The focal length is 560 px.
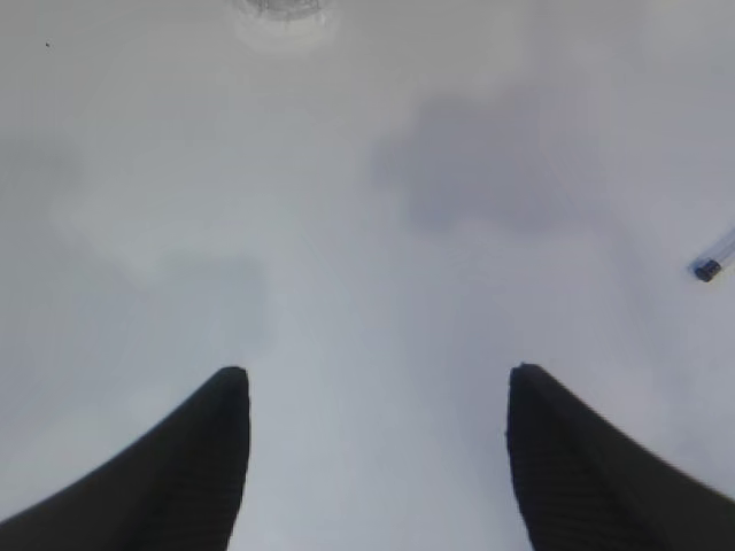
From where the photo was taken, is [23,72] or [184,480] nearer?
[184,480]

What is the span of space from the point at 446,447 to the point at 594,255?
12.0 cm

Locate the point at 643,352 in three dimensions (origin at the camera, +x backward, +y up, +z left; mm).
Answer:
(-277, -47, -134)

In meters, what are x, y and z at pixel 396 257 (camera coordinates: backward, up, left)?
(-0.284, 0.000, -0.014)

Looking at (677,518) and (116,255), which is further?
(116,255)

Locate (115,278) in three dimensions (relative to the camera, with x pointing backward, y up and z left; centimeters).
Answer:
(-28.8, -1.1, 12.8)

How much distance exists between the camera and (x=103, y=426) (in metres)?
0.28

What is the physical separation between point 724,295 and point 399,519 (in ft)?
0.63

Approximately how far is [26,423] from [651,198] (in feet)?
1.08

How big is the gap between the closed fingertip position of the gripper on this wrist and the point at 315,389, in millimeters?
165

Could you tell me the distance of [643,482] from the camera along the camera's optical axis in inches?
2.97

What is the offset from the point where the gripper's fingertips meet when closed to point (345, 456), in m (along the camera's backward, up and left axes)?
(-0.156, -0.066, 0.014)

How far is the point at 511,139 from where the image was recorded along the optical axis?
28.9cm

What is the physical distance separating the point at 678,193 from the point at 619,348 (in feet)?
0.27

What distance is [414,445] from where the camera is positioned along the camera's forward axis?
0.28 meters

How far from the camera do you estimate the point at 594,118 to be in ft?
0.95

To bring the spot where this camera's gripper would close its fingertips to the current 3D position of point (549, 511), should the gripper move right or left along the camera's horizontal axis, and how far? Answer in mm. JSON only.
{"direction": "right", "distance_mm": 28}

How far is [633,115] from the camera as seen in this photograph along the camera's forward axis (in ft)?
0.94

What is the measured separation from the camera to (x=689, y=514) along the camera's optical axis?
0.07 m

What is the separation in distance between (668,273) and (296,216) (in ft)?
0.61

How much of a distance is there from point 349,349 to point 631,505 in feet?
0.71

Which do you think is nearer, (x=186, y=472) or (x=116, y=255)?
(x=186, y=472)

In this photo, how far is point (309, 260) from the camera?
28.6 centimetres

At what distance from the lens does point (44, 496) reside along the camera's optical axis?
28.0 cm

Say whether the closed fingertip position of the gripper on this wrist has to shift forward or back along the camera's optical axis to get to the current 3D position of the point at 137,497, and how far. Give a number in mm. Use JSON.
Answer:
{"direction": "back", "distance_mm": 48}
